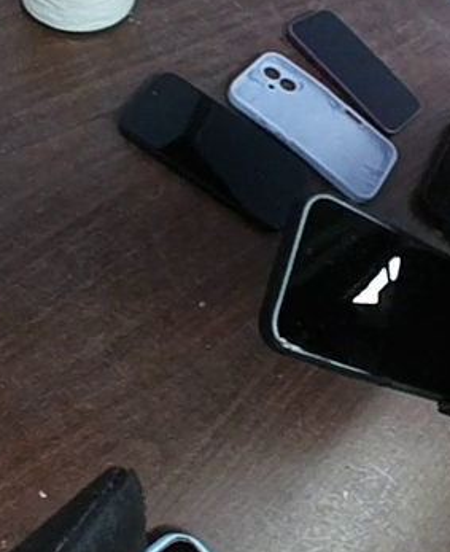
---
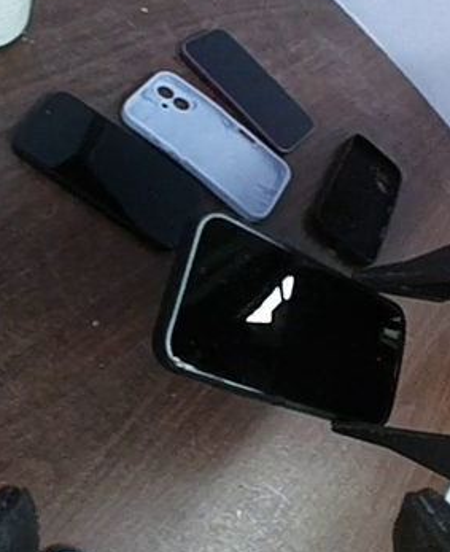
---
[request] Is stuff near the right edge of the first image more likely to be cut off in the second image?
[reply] No.
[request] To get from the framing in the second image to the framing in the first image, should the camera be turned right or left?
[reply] Left.
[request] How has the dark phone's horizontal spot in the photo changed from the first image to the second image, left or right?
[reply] Left.
